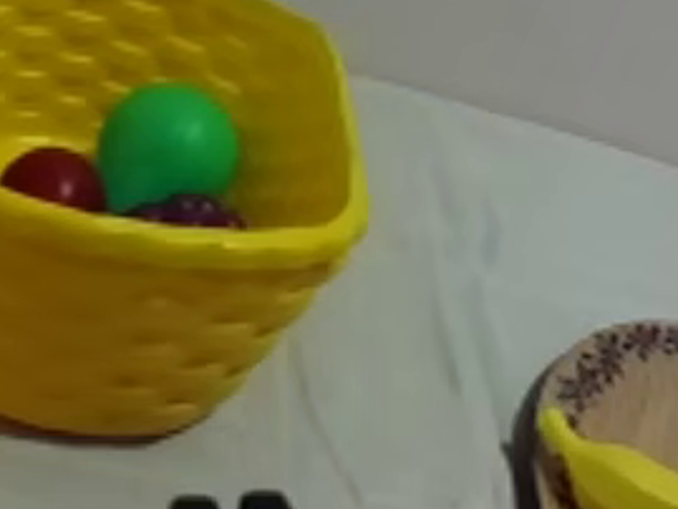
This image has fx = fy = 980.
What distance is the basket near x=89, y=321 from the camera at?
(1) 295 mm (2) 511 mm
1
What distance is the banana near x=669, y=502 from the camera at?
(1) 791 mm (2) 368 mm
2
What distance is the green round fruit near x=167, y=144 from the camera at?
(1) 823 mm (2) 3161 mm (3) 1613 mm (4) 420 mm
4
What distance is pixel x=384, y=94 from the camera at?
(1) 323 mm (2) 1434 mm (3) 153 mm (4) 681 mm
4
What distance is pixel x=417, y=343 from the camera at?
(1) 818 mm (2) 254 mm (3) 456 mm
3
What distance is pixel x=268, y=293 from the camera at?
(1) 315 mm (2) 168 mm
1
